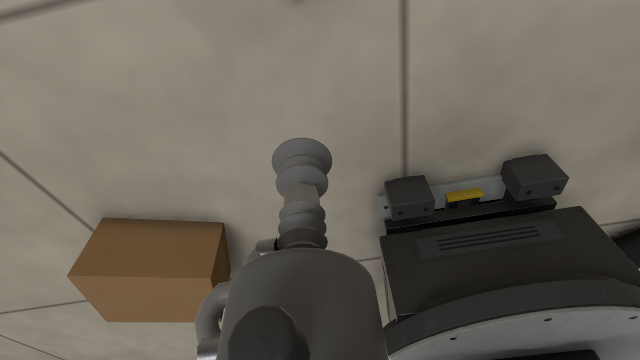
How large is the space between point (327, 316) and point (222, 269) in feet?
1.934

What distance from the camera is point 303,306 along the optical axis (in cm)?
6.1

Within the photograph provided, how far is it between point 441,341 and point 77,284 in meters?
0.558

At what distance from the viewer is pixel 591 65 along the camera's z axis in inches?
15.65

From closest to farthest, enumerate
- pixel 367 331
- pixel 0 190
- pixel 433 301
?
pixel 367 331 → pixel 433 301 → pixel 0 190

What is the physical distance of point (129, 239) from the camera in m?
0.532

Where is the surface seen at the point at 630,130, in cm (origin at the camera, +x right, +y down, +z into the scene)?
(49.0, -7.8, 47.5)

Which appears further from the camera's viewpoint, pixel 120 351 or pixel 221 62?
pixel 120 351

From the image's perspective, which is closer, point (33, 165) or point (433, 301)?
point (433, 301)

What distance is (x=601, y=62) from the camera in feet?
1.296

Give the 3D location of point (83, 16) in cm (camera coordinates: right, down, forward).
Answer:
(-26.0, -18.0, 33.1)

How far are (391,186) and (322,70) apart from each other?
9.04 inches

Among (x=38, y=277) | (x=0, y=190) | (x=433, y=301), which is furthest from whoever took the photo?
(x=38, y=277)

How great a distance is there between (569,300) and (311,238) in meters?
0.390

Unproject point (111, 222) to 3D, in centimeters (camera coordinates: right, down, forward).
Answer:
(-38.3, 7.8, 55.2)

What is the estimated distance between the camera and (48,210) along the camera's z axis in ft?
1.771

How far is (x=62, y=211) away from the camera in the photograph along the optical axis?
0.543 meters

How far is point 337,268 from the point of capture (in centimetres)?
6.9

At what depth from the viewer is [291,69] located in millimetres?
383

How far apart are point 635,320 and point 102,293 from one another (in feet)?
2.491

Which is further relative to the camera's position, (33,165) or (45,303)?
(45,303)

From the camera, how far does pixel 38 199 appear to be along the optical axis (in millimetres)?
520

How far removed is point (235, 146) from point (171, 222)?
0.745ft
